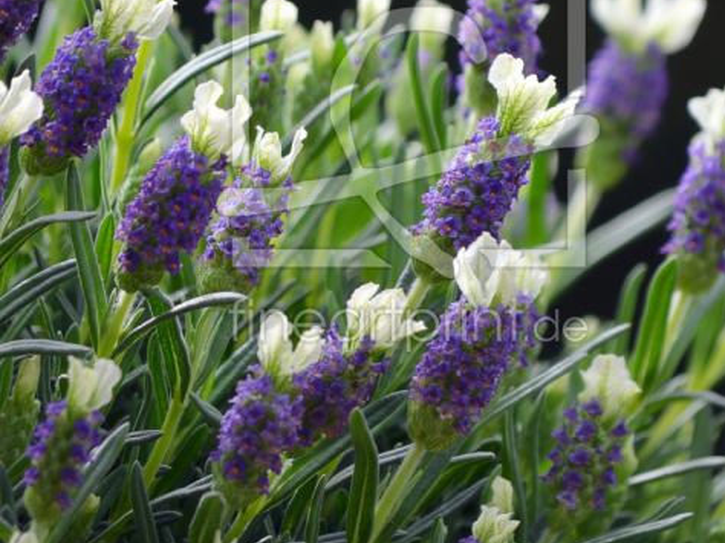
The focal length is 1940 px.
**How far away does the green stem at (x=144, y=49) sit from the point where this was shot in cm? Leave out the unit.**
35

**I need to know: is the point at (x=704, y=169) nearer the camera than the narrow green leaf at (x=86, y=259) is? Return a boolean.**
False

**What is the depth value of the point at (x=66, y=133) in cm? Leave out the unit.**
31

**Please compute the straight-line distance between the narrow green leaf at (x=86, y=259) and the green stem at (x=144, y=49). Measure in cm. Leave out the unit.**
5

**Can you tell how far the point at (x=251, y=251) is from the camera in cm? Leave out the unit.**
31

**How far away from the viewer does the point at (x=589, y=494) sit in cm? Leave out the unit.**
34

